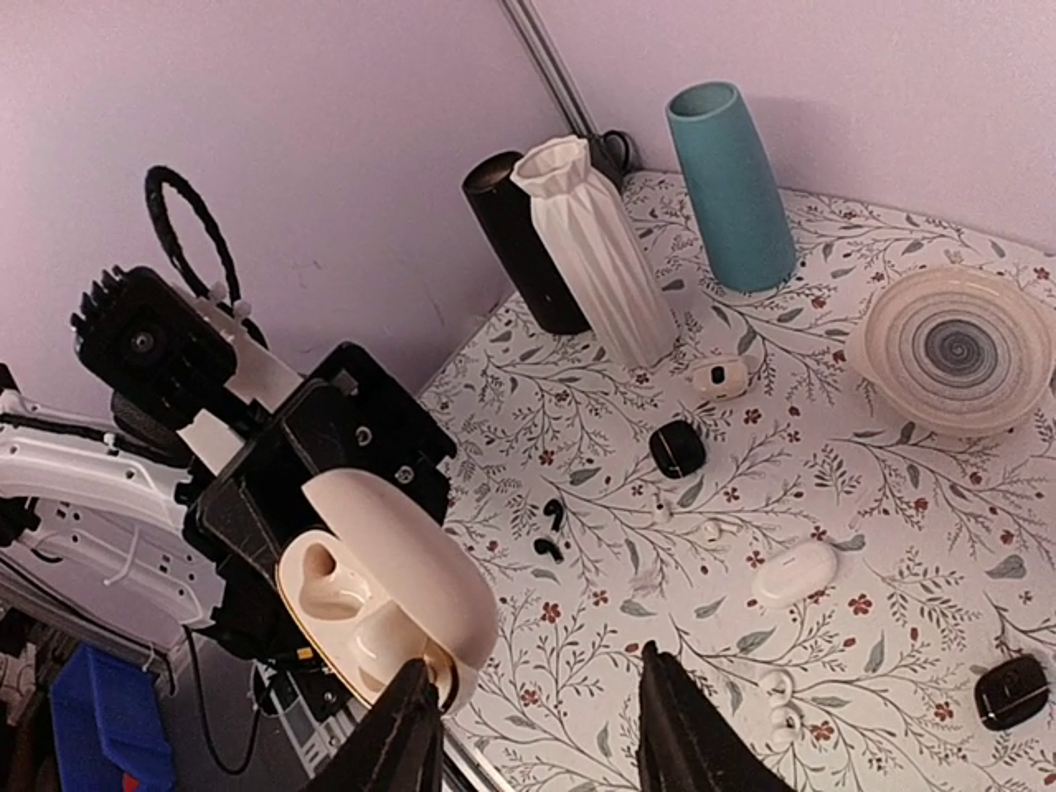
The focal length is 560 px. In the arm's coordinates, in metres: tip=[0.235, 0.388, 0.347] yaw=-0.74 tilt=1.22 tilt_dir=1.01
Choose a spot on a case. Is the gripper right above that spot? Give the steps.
Case: at (398, 578)
Going straight down, the gripper lands at: (755, 754)
Error right in the image ≈ -0.015 m
Error up in the image ≈ 0.015 m
Image right, in the arm's axes = (cos(yaw), sin(yaw)) = (cos(-0.74), sin(-0.74)) = (0.738, -0.674)
Image up, in the arm's axes = (-sin(yaw), cos(yaw)) = (0.674, 0.738)
Move = error right × image right + error up × image up = -0.015 × (0.738, -0.674) + 0.015 × (0.674, 0.738) = (-0.001, 0.021) m
Target = tip + move = (0.235, 0.388) + (-0.001, 0.021) = (0.234, 0.409) m
Length of the move = √((-0.001)² + 0.021²) = 0.021 m
Lined up (within 0.02 m)? 0.021 ≥ 0.02, so no
